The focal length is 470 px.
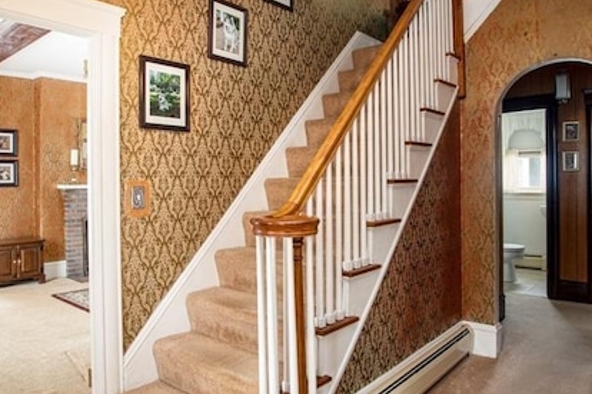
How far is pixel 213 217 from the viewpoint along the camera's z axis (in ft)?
9.37

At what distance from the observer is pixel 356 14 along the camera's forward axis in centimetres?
419

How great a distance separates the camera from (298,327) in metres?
1.73

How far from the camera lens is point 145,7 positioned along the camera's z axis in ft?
8.18

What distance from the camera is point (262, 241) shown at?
5.71ft

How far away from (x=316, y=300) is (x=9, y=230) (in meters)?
5.52

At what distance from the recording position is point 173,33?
2.62 metres

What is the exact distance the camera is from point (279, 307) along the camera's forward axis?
7.75ft

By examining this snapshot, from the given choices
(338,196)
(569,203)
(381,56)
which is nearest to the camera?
(338,196)

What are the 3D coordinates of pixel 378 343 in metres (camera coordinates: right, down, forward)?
(0.44, 0.79, 2.51)

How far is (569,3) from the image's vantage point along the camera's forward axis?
310cm

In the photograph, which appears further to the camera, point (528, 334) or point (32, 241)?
point (32, 241)

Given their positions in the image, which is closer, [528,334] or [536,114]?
[528,334]

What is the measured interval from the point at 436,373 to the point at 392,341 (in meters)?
0.60

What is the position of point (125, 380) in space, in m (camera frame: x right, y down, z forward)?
(-0.87, 0.93, 2.41)

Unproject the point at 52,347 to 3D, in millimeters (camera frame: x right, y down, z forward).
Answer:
(-1877, 1163, 3658)

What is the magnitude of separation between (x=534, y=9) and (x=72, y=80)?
5631mm

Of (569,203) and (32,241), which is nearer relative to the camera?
(569,203)

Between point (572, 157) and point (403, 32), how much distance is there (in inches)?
125

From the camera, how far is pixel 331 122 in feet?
11.0

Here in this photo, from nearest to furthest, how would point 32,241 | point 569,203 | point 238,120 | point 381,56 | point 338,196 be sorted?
point 338,196 < point 381,56 < point 238,120 < point 569,203 < point 32,241

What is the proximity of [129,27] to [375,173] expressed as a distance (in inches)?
57.6

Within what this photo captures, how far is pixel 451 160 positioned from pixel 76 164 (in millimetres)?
5083
